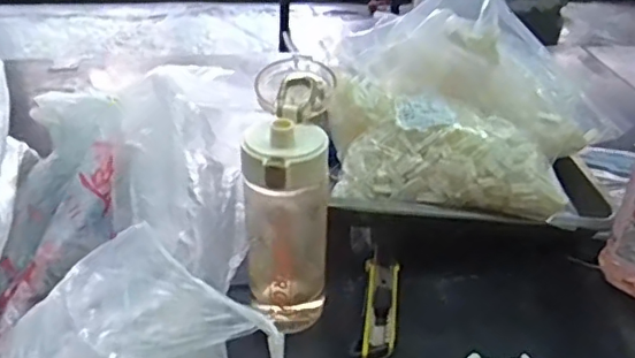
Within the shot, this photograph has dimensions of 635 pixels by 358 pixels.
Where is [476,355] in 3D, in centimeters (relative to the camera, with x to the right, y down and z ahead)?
(13.3, 14.7, 53.5)

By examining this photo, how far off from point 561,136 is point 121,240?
0.431m

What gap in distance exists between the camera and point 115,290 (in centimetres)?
41.6

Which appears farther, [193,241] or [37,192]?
[37,192]

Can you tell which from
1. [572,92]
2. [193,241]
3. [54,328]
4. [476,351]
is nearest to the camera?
[54,328]

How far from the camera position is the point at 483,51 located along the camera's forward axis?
0.611m

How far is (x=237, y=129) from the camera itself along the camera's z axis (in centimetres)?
70.1

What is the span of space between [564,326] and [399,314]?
0.523 feet

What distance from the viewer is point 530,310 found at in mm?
621

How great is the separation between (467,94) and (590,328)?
25.8 centimetres

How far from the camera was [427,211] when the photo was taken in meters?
0.611

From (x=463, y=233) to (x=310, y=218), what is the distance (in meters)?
0.206

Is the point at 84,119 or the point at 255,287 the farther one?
the point at 84,119

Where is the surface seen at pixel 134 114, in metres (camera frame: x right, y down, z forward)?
(-0.167, -0.059, 0.596)

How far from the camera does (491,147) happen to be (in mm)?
600

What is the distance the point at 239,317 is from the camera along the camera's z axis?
1.380ft

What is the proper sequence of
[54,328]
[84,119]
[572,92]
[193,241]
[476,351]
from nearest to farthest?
[54,328], [193,241], [476,351], [572,92], [84,119]

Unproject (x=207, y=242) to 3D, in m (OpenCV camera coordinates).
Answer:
(-0.084, 0.049, 0.502)

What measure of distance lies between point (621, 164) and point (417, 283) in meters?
0.377

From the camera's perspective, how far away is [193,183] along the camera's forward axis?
0.538 m

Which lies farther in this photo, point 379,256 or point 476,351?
point 379,256

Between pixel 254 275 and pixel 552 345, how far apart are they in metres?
0.272

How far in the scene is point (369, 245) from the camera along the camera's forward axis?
667 mm
